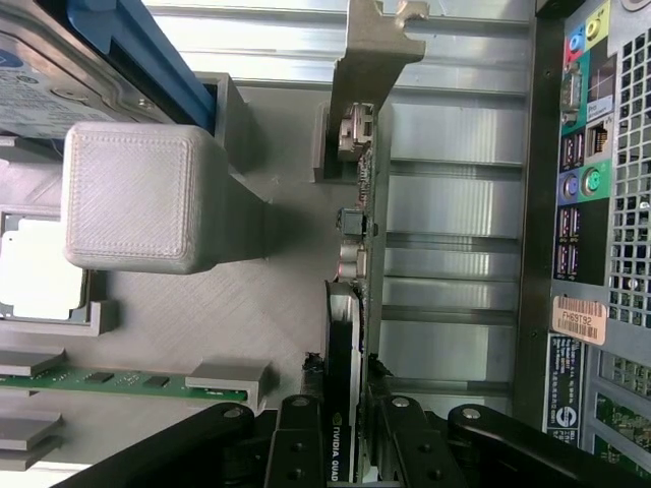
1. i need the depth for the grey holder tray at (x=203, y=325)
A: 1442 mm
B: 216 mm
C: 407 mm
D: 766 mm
B: 216 mm
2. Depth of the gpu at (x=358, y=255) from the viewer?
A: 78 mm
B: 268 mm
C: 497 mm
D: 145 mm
D: 145 mm
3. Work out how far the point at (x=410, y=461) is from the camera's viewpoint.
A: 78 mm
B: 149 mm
A: 78 mm
